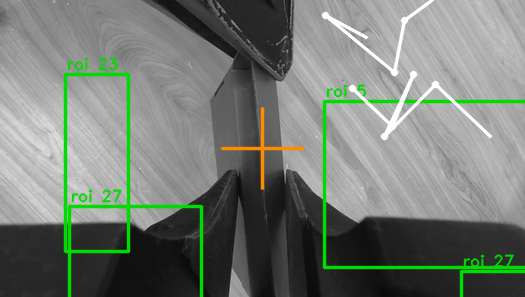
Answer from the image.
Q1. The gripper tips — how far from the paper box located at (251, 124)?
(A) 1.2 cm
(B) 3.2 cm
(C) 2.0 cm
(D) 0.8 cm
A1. B

